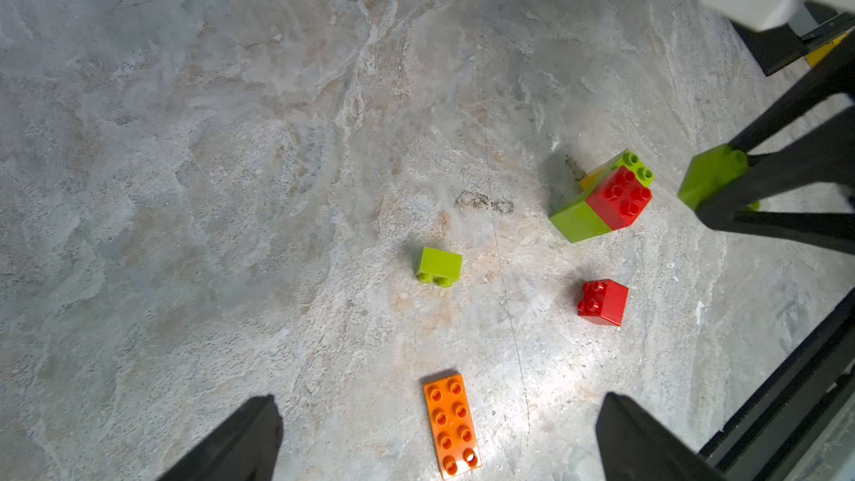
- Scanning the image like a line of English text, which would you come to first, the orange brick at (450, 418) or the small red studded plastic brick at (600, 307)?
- The orange brick.
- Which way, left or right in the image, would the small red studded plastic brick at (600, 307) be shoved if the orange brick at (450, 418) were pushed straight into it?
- Right.
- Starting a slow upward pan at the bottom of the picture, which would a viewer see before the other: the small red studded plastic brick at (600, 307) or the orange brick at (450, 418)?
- The orange brick.
